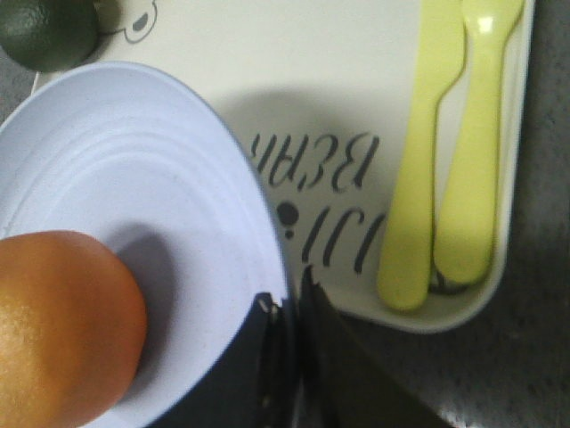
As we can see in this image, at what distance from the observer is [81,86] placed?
0.589ft

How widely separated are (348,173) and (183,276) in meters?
0.099

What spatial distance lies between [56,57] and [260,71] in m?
0.176

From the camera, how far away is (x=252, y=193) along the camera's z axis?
13.5 centimetres

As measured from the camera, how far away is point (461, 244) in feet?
0.593

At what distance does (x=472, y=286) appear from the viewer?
17.7 centimetres

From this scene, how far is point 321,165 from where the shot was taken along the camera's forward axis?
23.1cm

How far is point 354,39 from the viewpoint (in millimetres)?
239

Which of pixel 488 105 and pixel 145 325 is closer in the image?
pixel 145 325

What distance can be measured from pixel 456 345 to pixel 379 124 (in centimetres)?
10.7

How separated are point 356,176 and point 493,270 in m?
0.077

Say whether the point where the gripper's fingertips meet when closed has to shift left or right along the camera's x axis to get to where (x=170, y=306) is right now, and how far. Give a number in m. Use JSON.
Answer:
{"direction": "left", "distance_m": 0.046}

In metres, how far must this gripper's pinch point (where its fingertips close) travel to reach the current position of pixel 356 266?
0.096

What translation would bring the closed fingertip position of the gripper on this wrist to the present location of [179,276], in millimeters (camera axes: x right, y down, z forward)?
(-42, -4, 51)

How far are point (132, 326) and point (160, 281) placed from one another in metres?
0.020

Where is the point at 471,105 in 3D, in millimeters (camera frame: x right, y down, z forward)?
(83, -43, 194)

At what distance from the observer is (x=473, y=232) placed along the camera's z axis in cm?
18.0

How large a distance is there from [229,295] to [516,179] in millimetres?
128

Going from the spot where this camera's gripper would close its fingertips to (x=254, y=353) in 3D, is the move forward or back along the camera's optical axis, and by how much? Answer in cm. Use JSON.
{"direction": "back", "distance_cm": 3.4}

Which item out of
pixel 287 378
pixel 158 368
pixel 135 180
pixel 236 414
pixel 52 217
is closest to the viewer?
pixel 236 414

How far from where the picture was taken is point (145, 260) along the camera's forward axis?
0.179 m

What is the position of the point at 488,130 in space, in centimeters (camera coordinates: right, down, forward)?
(8.7, -3.1, 18.7)

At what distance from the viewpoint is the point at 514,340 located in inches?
6.78

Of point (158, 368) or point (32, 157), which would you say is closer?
point (158, 368)

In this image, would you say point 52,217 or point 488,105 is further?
point 52,217

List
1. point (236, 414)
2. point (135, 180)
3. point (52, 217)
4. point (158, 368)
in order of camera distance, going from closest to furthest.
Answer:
1. point (236, 414)
2. point (158, 368)
3. point (135, 180)
4. point (52, 217)

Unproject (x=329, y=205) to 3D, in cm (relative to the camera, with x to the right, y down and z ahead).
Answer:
(2.4, 0.1, 22.3)
